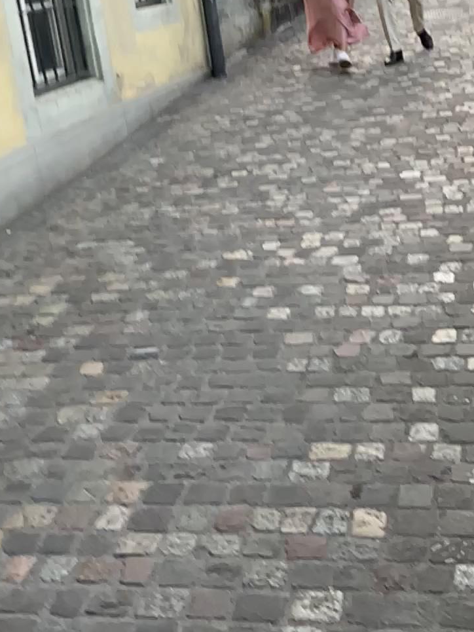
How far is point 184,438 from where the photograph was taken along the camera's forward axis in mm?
3010

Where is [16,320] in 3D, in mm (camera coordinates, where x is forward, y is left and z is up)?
(3969, 807, -12)

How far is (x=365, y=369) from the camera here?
3251 mm

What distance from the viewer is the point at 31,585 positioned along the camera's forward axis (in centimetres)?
249

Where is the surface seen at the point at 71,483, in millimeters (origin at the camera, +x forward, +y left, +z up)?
(2872, 433, -433)

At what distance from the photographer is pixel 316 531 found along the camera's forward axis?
253 cm

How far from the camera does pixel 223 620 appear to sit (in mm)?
2296

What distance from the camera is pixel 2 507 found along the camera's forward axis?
2805mm

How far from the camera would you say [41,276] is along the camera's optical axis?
4.40m

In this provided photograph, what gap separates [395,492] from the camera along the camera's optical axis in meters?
2.63

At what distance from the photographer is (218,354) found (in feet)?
11.4
